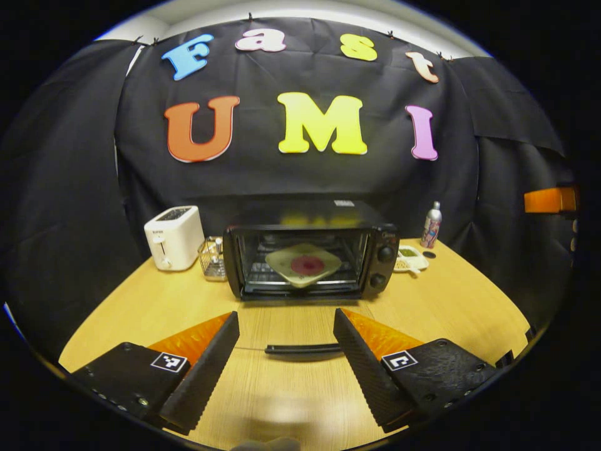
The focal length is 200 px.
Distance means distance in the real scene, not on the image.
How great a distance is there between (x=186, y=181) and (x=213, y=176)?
11.4cm

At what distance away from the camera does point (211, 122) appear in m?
0.61

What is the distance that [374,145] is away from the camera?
69.4 cm

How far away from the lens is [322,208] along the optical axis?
0.45 meters

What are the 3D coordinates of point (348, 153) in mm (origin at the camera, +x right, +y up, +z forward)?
(184, 306, 696)

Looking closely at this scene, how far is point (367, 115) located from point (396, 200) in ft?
1.37

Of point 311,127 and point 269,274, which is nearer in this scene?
point 269,274

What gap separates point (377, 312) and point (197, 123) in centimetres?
88.7

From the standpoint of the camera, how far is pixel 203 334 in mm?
96

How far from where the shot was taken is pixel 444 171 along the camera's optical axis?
74.1 centimetres

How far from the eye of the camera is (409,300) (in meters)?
0.39

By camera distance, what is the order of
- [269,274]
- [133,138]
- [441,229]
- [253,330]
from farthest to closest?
1. [441,229]
2. [133,138]
3. [269,274]
4. [253,330]

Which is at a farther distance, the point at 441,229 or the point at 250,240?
the point at 441,229

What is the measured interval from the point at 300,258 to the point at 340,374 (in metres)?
0.30

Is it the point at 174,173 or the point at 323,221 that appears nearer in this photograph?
the point at 323,221

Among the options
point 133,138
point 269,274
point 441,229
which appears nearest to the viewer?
point 269,274

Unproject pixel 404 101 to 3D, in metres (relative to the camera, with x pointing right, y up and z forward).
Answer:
(0.479, 0.634, 0.641)

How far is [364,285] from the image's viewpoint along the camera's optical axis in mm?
384

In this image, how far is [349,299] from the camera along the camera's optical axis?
390mm

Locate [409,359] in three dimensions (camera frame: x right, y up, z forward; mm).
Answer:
(51, -69, 61)

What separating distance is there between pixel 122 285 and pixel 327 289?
0.54 metres

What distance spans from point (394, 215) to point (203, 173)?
2.577ft

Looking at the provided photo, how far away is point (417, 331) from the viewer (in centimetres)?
29.0
